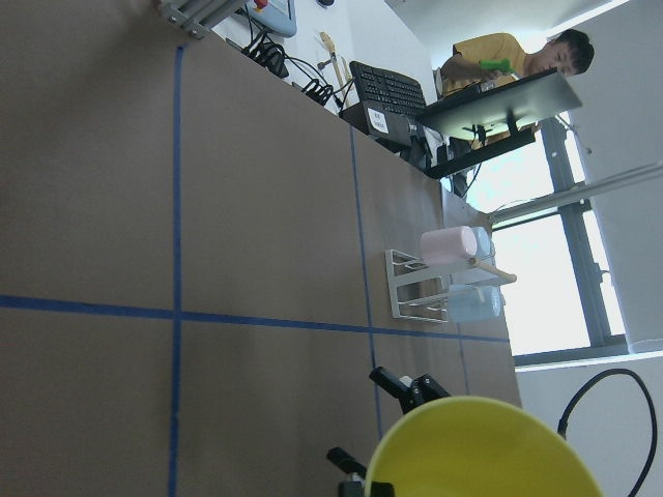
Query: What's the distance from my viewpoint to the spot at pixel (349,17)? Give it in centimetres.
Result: 129.9
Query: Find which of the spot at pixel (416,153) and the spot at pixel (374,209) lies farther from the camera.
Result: spot at pixel (416,153)
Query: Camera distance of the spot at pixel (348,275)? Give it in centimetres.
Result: 80.7
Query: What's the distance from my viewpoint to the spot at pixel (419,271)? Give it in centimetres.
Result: 87.9
